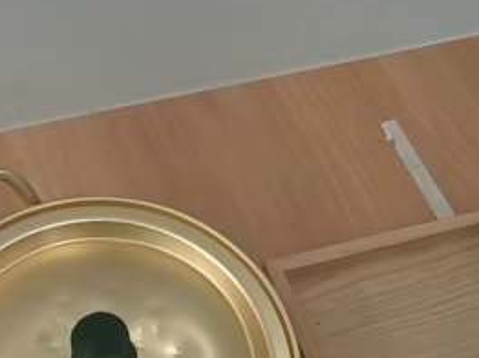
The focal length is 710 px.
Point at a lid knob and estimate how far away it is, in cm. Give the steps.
Position in the image: (103, 347)
Opposite edges: (70, 352), (136, 352)
Size in the image = 136 − 70 = 66 px
Actual size ≈ 2.7 cm
Depth = focal length × actual size ÷ size in the image = 710 × 2.7 ÷ 66 = 29.0 cm
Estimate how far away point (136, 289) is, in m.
0.319
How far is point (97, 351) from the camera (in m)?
0.272
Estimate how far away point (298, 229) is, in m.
0.425
